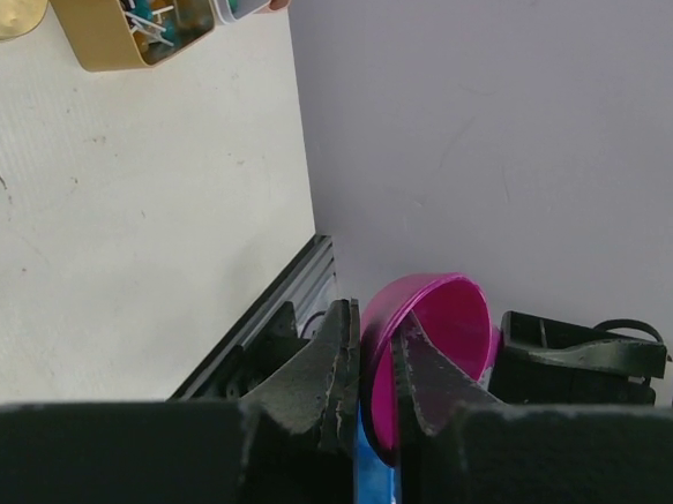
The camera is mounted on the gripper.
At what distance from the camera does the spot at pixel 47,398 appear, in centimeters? 35.0 centimeters
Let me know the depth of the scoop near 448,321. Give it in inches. 5.9 inches
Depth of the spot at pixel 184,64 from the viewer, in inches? 19.0 inches
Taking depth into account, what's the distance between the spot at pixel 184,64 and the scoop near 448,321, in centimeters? 42.5 centimeters
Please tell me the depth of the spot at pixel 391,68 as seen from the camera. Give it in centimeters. 76.0 centimeters
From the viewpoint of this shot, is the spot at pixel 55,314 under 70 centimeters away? yes
